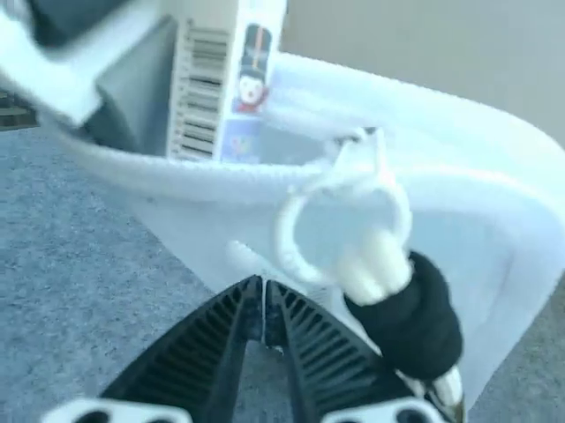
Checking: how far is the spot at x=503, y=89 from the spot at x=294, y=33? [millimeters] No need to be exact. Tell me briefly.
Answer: Looks like 334 millimetres.
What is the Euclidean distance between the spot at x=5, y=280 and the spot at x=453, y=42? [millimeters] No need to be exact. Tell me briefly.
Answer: Around 456 millimetres.
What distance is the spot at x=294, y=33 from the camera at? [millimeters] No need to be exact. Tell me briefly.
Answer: It's roughly 607 millimetres from the lens.
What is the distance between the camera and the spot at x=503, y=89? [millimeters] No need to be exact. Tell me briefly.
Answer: Estimated at 390 millimetres.
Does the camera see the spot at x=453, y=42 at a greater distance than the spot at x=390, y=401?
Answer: yes
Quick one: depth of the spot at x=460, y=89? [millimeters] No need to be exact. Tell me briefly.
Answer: Approximately 424 millimetres.
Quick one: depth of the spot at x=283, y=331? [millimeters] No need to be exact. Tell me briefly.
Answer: Estimated at 106 millimetres.
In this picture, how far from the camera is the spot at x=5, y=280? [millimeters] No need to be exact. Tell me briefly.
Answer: Maybe 287 millimetres.
